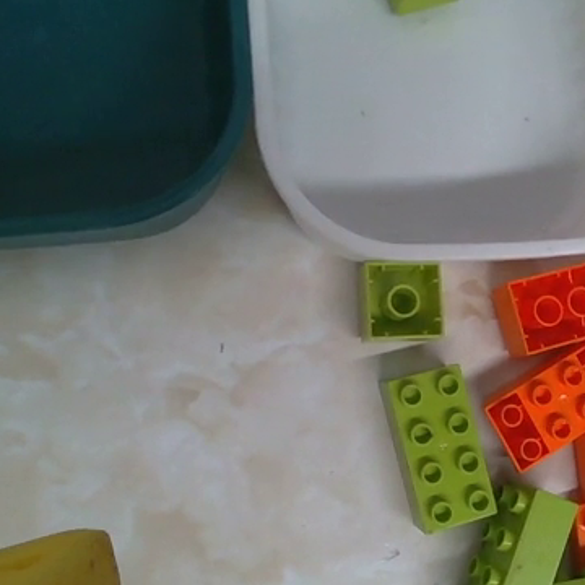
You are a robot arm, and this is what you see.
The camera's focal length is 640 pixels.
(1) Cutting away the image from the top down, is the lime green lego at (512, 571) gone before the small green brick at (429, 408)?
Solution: no
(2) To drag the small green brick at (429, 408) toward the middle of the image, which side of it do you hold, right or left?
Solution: left
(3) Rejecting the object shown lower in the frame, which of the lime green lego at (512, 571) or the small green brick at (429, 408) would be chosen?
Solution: the small green brick
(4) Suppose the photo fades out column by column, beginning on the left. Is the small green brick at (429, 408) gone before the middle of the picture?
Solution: no
